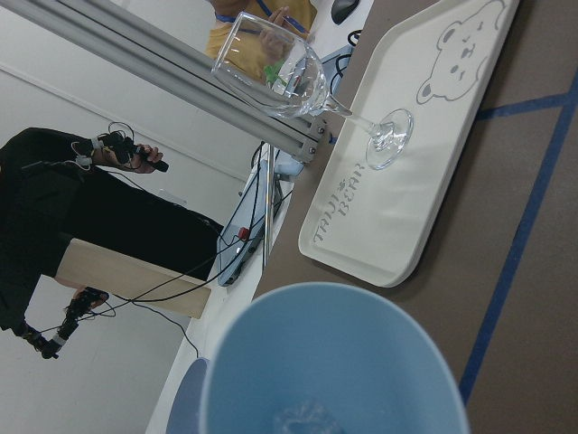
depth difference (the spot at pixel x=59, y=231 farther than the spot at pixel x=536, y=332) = 32.8 inches
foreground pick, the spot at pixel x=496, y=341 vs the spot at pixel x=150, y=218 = the spot at pixel x=496, y=341
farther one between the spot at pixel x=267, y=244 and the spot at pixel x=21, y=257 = the spot at pixel x=21, y=257
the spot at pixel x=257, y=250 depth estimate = 38.6 inches
